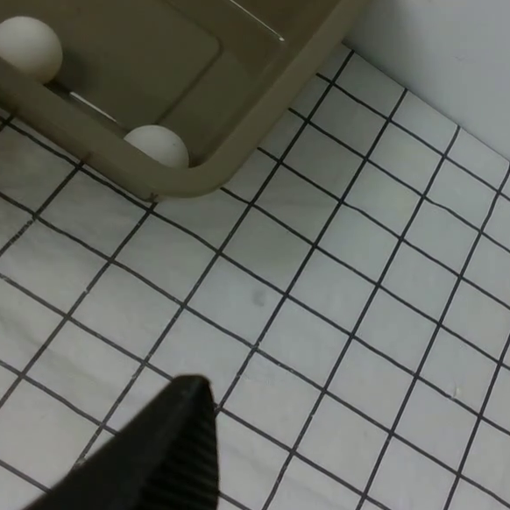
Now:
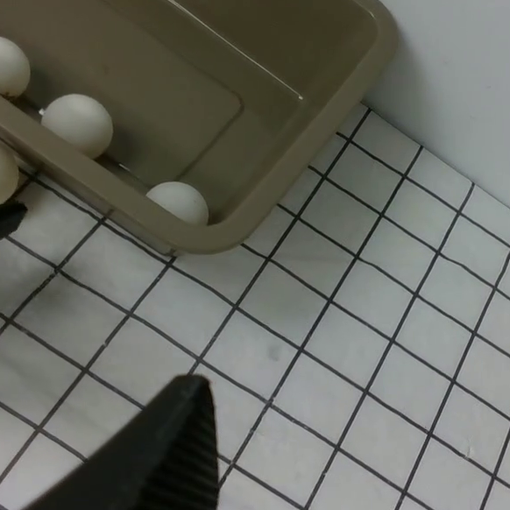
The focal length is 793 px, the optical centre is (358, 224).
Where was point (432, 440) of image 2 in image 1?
[418, 382]
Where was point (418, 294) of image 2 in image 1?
[403, 239]
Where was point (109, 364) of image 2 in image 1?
[91, 310]
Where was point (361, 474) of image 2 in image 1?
[348, 415]
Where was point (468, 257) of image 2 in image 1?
[454, 201]
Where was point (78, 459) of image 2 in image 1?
[62, 405]
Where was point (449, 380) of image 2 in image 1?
[436, 323]
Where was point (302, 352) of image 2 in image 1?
[287, 297]
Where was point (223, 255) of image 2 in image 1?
[203, 199]
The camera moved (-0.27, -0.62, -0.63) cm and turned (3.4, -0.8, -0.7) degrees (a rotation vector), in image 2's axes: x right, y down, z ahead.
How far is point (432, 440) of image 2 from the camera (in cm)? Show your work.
In image 1: (418, 382)
Lens distortion: small
Without the rotation = (418, 382) rotated by (-3.4, 0.8, 0.7) degrees = (428, 433)
Parallax in y = 433 - 440 = -7 px, too small to triangulate
Depth: about 50.4 cm
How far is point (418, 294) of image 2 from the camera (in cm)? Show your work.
In image 1: (403, 239)
Lens distortion: small
Without the rotation = (403, 239) rotated by (-3.4, 0.8, 0.7) degrees = (414, 287)
Parallax in y = 287 - 294 = -7 px, too small to triangulate
Depth: about 54.9 cm
